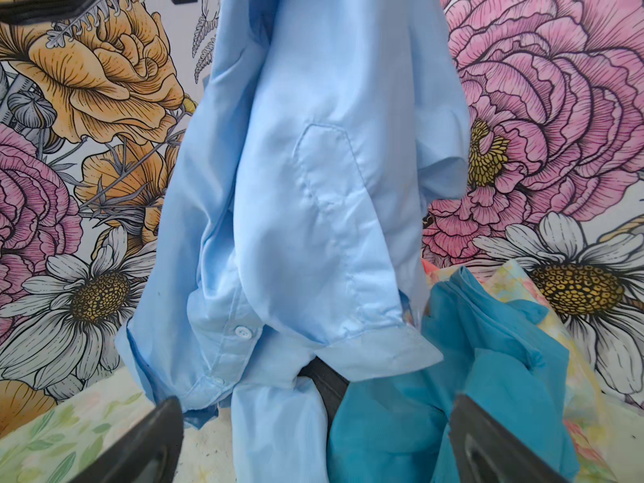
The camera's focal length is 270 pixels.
20 cm: is the spot at pixel column 136, row 146 farther than that from the camera? yes
40 cm — is the spot at pixel column 458, row 162 closer than that to the camera? yes
Calculate the distance from the spot at pixel column 62, row 335 to the spot at pixel column 583, row 65. Use centimetres. 87.9 cm
